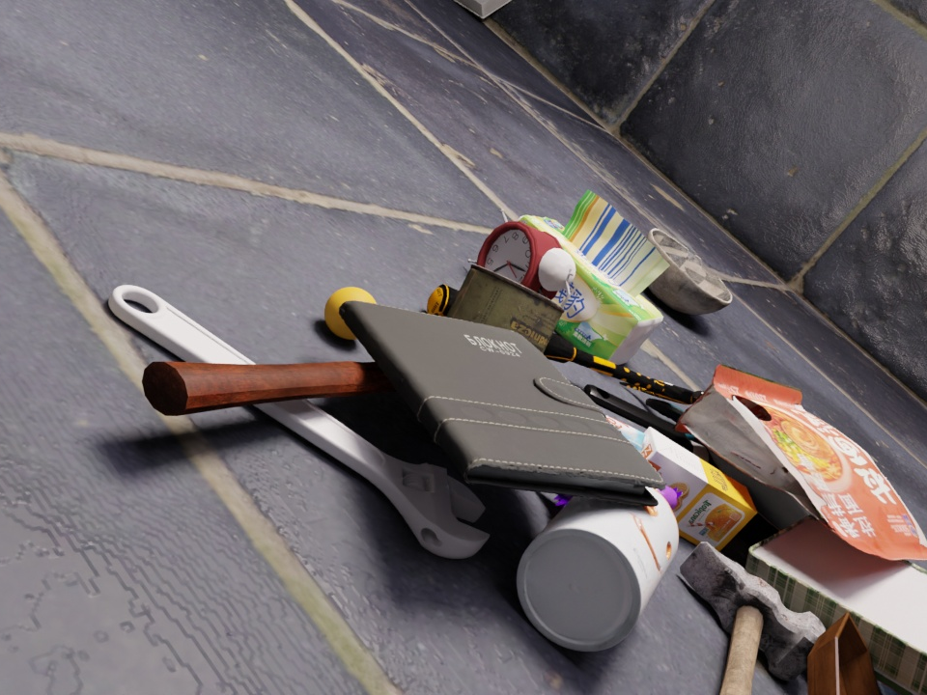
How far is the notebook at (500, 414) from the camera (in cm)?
60.0
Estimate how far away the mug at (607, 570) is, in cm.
57.9
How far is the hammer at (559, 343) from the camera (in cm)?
89.1
